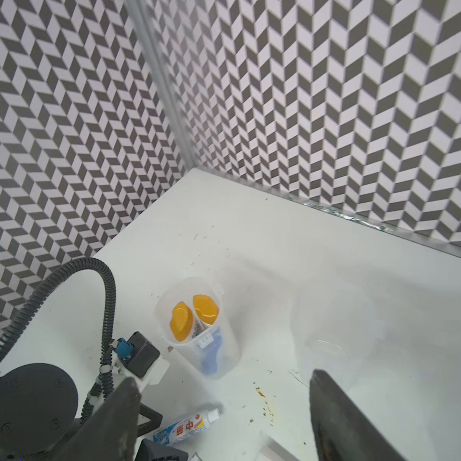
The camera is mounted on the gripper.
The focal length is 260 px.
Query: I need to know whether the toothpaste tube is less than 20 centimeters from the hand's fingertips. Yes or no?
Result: no
